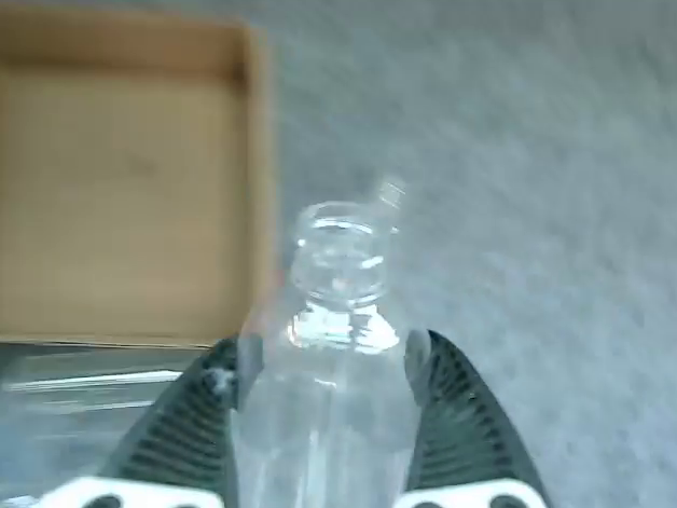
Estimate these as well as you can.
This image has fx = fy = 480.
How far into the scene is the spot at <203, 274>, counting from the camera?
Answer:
25.9 cm
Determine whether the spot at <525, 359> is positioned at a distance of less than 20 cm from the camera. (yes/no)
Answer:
no
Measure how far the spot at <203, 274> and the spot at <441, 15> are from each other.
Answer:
20.8 cm
